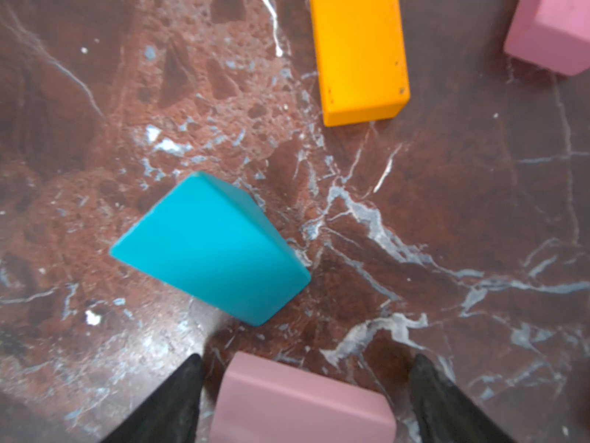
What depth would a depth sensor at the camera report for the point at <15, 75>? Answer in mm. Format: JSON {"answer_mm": 106}
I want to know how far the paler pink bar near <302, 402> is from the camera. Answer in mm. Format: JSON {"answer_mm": 85}
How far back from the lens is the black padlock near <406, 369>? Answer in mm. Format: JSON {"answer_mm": null}
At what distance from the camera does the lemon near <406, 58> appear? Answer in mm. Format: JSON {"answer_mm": null}
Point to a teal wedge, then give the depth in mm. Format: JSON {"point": [211, 249], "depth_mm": 73}
